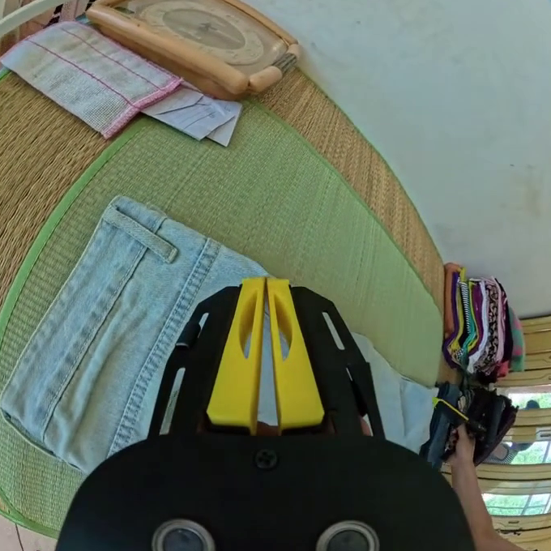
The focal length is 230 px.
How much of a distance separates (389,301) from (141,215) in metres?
0.552

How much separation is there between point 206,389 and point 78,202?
25.4cm

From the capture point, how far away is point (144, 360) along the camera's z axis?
0.191m

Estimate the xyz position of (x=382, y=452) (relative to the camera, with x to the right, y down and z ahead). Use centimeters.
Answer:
(2.9, 4.6, 4.5)

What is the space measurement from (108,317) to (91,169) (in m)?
0.172

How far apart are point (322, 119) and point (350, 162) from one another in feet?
0.427

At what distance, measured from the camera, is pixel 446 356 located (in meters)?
0.865

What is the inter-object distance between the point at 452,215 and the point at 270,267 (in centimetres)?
86.0

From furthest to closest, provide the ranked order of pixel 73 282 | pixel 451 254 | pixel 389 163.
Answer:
pixel 451 254 → pixel 389 163 → pixel 73 282

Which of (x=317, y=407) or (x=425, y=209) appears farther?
(x=425, y=209)

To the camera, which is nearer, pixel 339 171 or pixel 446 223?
pixel 339 171

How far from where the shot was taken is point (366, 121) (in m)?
0.580

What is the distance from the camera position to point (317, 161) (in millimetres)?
444

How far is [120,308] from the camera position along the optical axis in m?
0.190

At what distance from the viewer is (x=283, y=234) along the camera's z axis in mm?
356

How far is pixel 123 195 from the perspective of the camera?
0.713 feet

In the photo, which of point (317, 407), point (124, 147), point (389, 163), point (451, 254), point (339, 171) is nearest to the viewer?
point (317, 407)

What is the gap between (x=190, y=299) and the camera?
0.772 feet

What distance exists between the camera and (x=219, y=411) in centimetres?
6.0

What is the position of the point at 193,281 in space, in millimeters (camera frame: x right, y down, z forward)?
(-90, 6, 240)

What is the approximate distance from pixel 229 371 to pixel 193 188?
0.266m

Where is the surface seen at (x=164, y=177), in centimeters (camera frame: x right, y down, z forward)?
(-13.8, -12.5, 25.1)

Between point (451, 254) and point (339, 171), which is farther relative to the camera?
point (451, 254)
